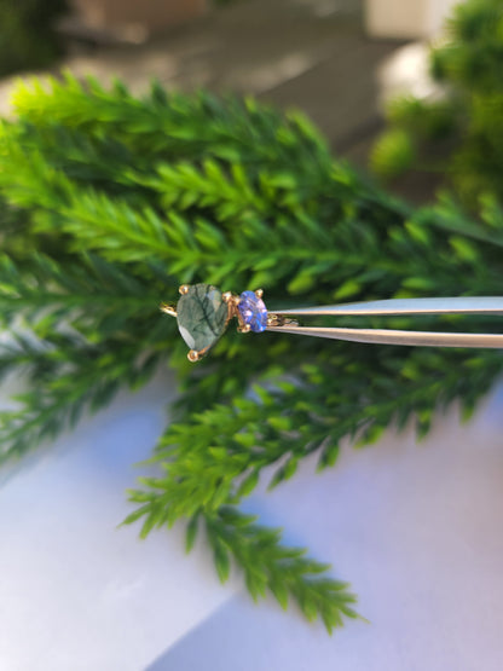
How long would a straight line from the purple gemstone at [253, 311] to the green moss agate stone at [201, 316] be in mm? 6
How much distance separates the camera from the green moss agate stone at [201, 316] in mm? 127
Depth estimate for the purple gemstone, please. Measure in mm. 128
